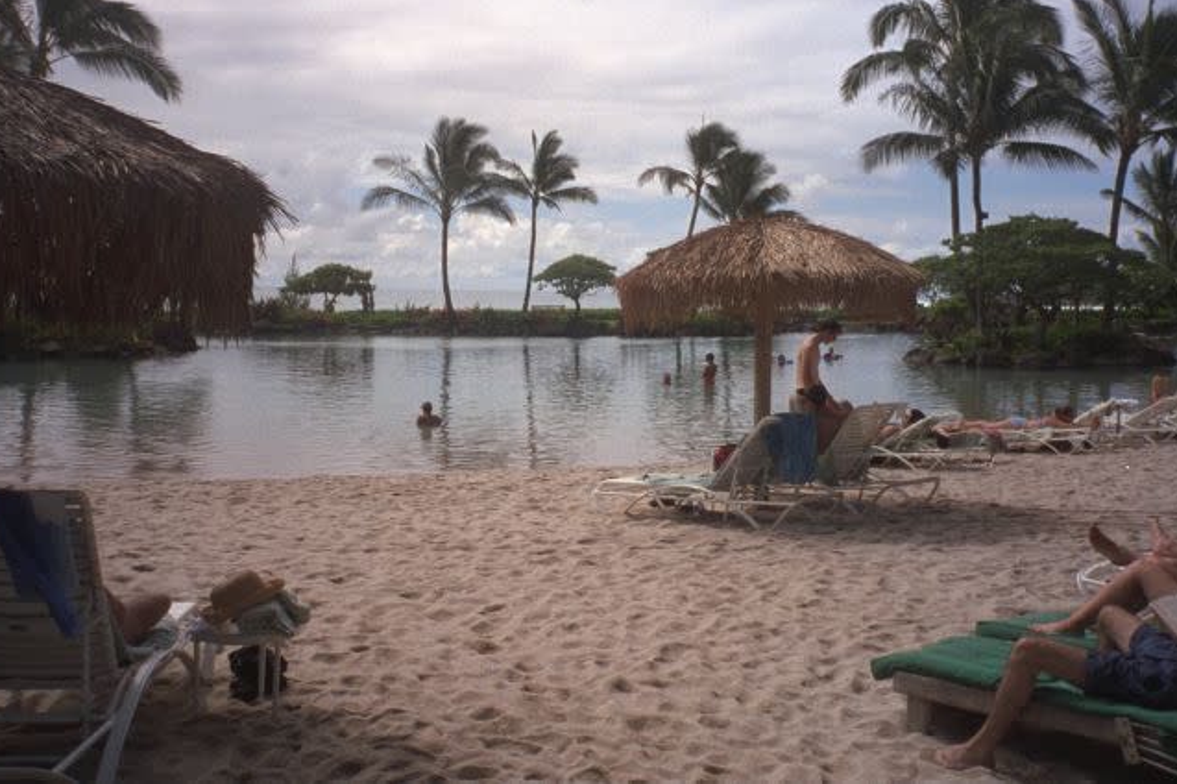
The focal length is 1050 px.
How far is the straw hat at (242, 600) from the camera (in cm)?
328.9
